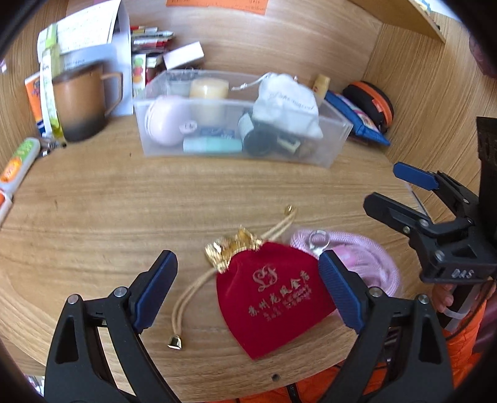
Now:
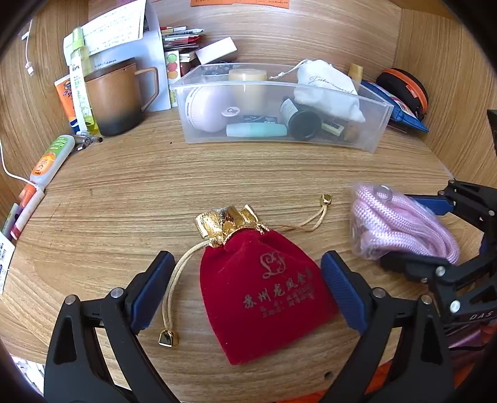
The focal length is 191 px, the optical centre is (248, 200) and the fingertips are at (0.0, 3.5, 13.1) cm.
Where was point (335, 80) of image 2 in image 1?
[296, 96]
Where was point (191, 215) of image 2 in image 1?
[148, 234]
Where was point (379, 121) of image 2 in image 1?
[337, 139]
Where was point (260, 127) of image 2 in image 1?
[216, 142]
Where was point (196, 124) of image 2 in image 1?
[155, 138]
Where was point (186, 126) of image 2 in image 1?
[145, 139]
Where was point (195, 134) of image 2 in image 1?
[153, 148]
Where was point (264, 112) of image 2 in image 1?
[223, 124]
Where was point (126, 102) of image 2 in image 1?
[90, 107]
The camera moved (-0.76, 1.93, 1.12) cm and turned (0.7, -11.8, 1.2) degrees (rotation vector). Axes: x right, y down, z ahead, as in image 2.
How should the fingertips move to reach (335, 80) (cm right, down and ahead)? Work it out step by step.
Match in image 1: (296, 96)
Lens distortion: too large to triangulate
Depth ≈ 19.4 cm
Right of the camera ≈ 11.2 cm
Down from the camera ≈ -15.6 cm
Offset = (right, down, depth) − fingertips = (11.2, -15.6, 19.4) − (0.0, 3.5, 13.1) = (11.2, -19.1, 6.3) cm
Between the fingers? no
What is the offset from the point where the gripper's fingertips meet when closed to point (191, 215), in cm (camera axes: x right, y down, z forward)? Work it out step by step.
Match in image 1: (148, 234)
Lens distortion: too large to triangulate
Depth ≈ 14.4 cm
Right of the camera = (x − centre x) × depth / focal length = (191 − 248) × 14.4 / 191 = -4.3 cm
Down from the camera = (y − centre y) × depth / focal length = (215 − 200) × 14.4 / 191 = 1.1 cm
Offset = (right, down, depth) − fingertips = (-4.3, 1.1, 14.4) − (0.0, 3.5, 13.1) = (-4.3, -2.4, 1.3) cm
Between the fingers? no
